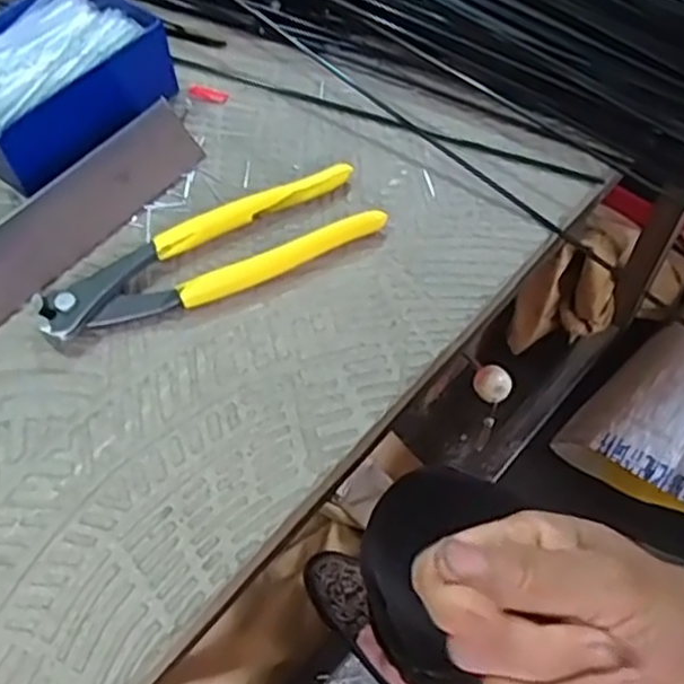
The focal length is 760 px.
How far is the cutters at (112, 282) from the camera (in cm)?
36.7
